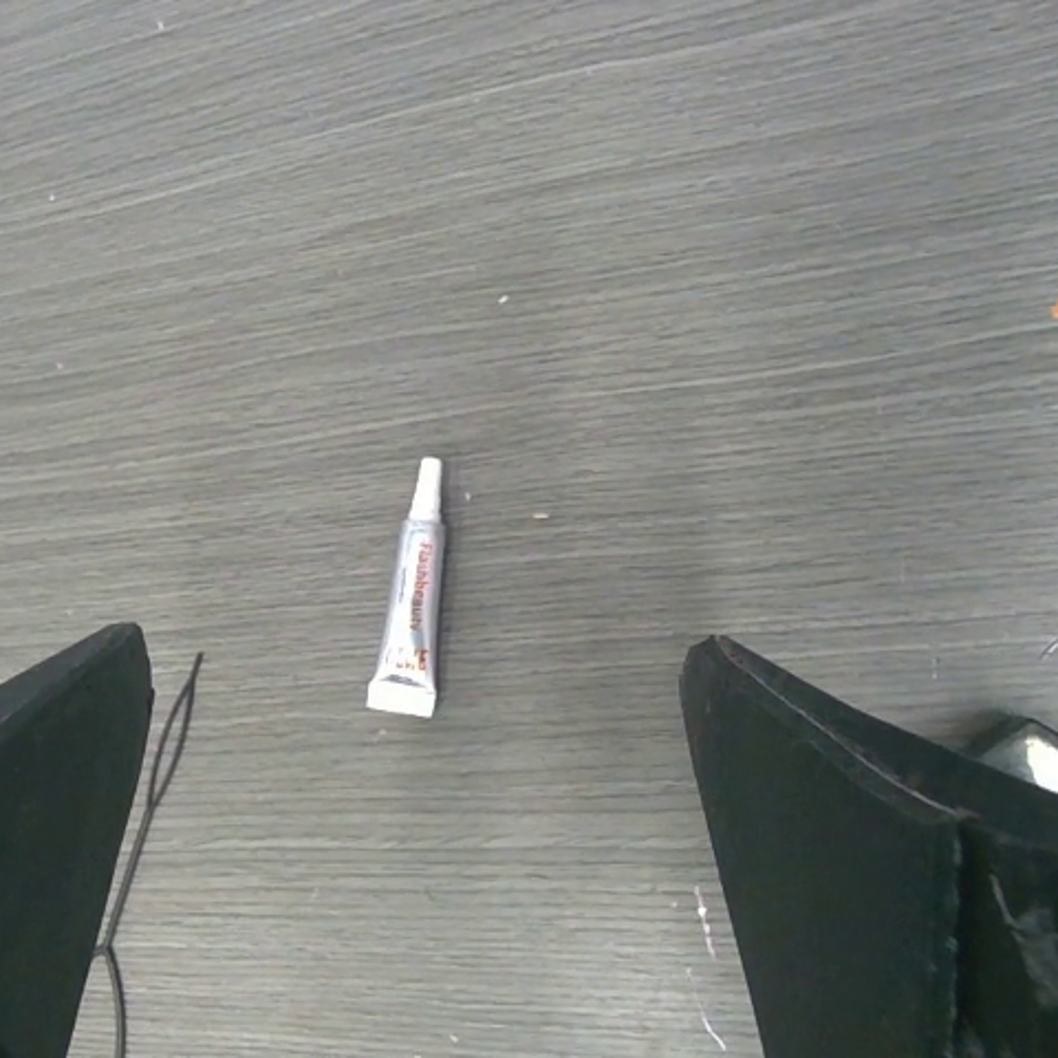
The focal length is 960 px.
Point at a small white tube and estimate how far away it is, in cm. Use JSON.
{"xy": [408, 591], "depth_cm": 26.4}
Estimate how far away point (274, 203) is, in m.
0.304
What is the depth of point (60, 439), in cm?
31.8
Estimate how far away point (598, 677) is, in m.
0.252
